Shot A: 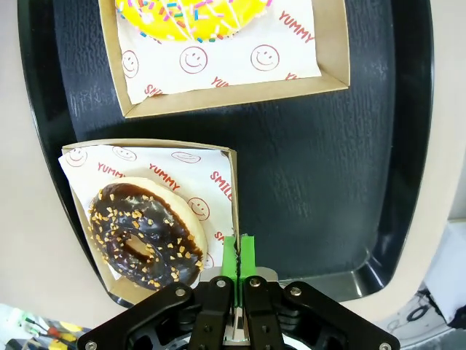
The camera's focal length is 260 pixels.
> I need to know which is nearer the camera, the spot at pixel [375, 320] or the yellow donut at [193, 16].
It looks like the yellow donut at [193, 16] is nearer.
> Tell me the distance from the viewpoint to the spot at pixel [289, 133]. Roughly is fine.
That's 183 mm.
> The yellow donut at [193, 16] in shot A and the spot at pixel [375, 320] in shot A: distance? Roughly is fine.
My estimate is 401 mm.
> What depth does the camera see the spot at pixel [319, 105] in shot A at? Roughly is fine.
172 mm.
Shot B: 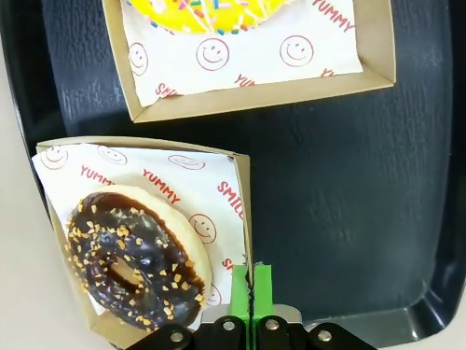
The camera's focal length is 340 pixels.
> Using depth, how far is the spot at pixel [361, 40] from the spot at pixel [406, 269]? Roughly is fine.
171 mm
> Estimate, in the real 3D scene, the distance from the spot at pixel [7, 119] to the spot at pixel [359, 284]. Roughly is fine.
approx 294 mm
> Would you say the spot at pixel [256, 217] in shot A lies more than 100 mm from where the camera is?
yep
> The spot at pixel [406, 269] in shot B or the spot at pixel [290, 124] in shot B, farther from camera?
The spot at pixel [406, 269] in shot B is deeper.
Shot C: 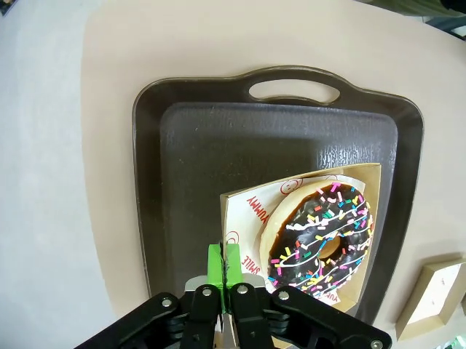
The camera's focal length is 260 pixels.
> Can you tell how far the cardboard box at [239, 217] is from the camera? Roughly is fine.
I'd say 152 mm.
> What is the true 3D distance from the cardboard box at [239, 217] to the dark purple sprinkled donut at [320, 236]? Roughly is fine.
I'd say 54 mm.
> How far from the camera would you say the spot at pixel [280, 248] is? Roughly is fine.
Roughly 155 mm.
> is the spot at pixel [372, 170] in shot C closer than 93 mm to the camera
nope
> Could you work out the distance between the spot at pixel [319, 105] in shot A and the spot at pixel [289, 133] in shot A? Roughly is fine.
~29 mm
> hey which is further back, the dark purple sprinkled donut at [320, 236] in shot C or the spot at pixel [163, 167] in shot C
The spot at pixel [163, 167] in shot C is further.
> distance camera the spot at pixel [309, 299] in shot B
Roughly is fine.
Close to 244 mm.
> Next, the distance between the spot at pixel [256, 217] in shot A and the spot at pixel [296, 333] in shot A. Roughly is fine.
I'd say 126 mm.
